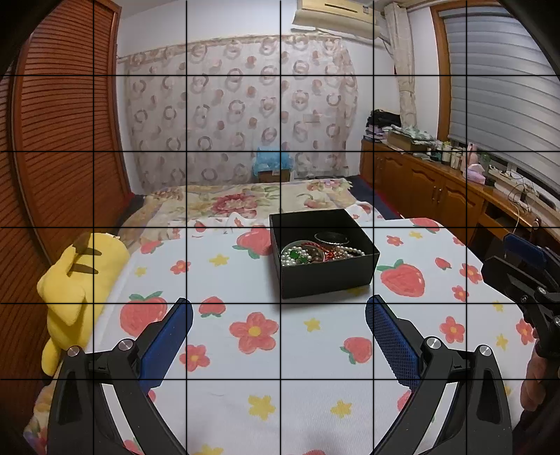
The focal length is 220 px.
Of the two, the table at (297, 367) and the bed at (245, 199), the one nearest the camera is the table.
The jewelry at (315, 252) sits 311 mm from the camera.
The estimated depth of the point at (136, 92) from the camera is 1380 mm.
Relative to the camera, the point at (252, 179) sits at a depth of 2139 mm.
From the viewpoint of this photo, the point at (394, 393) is 152 mm away.
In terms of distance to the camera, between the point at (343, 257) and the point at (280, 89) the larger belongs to the point at (280, 89).
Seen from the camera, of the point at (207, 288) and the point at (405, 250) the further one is the point at (405, 250).
